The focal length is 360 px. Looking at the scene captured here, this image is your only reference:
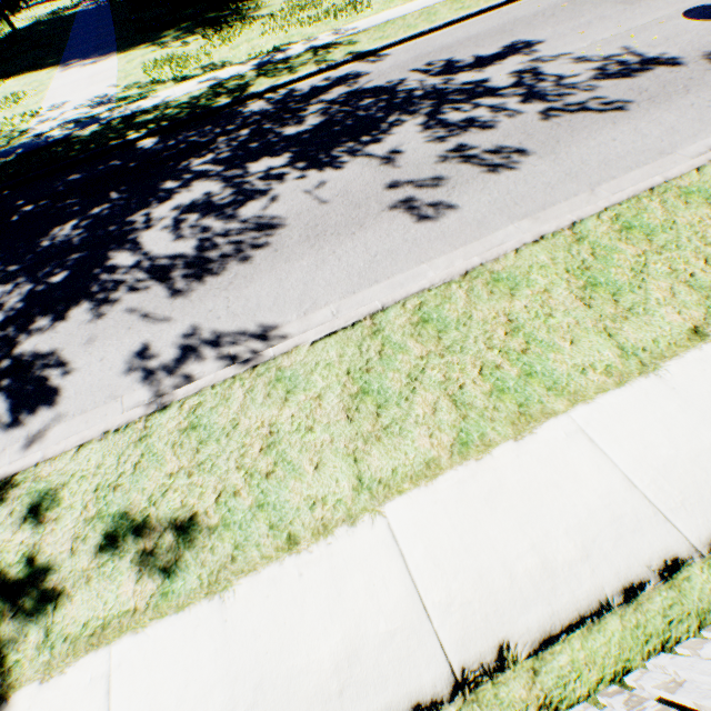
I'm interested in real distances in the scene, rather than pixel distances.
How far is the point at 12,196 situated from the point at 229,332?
28.5ft

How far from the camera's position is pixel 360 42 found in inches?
411

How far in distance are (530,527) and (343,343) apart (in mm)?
2370

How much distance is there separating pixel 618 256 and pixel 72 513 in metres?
6.14

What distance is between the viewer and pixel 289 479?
3.13m

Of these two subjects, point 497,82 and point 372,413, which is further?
point 497,82

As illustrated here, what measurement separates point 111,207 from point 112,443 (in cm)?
583

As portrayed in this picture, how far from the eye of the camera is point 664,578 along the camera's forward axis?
2.30 m

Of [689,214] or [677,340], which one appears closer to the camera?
[677,340]

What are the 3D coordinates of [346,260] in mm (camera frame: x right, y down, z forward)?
(-131, -1314, 4918)

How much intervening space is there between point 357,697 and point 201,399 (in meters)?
2.85

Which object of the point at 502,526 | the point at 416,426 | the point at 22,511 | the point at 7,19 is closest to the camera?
the point at 502,526

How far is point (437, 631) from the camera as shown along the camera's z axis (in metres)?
2.35

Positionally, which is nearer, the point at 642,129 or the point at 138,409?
the point at 138,409

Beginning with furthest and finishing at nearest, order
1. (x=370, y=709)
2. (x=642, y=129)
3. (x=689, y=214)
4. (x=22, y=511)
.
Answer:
(x=642, y=129), (x=689, y=214), (x=22, y=511), (x=370, y=709)

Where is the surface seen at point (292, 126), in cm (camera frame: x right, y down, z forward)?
(-141, -515, 798)

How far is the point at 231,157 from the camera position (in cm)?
760

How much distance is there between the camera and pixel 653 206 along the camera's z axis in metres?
4.28

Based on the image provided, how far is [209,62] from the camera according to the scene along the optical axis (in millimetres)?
12750

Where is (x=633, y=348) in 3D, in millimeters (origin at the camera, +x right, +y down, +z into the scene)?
(2550, -66, 3258)

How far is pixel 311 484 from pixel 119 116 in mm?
12971

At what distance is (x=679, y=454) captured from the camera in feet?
8.84

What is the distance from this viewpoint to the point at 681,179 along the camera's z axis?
447 centimetres
